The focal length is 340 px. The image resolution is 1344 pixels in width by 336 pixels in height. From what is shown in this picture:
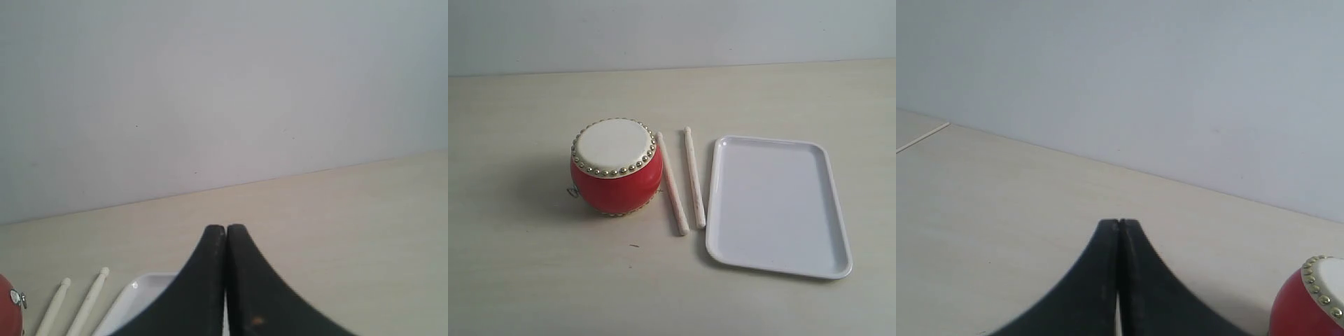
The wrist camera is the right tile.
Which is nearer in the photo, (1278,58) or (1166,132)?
(1278,58)

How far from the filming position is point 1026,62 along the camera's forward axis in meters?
0.601

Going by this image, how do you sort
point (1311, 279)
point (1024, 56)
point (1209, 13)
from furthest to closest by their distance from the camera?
point (1024, 56) > point (1209, 13) > point (1311, 279)

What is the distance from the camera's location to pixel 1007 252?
408mm

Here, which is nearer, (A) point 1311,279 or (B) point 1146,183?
(A) point 1311,279

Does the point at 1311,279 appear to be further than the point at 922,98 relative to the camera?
No

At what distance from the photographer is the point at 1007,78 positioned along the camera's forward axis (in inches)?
24.40

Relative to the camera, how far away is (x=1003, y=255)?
0.401 metres

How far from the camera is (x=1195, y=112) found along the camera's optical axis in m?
0.606

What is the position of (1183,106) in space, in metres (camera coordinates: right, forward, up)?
(0.113, 0.604, 0.080)

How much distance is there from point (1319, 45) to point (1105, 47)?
13.04 inches

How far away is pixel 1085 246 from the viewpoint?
44.8 cm

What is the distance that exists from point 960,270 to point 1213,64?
0.463 m

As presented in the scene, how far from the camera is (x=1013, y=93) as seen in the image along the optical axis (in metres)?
0.632

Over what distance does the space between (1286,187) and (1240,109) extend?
185 mm

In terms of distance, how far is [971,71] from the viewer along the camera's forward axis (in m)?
0.622

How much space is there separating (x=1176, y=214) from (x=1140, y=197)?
0.219 feet

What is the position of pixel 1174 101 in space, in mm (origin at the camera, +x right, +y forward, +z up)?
(97, 601, 90)

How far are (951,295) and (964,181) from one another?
0.711ft

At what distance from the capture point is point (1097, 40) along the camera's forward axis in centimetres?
56.9

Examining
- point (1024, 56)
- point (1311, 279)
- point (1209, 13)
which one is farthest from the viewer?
point (1024, 56)

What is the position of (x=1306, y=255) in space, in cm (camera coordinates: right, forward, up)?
(29.5, 54.5, -16.2)

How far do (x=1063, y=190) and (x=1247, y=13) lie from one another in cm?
39.3
